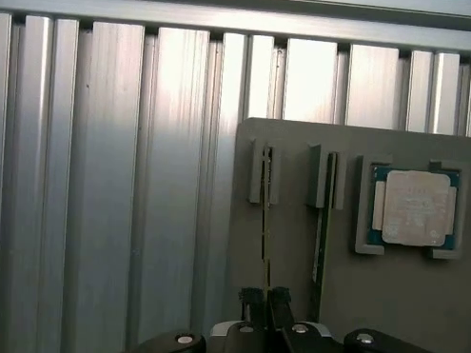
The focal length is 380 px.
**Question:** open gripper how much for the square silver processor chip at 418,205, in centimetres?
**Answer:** Best guess: 4.7 centimetres.

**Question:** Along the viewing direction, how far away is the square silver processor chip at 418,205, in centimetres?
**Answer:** The depth is 21.5 centimetres.

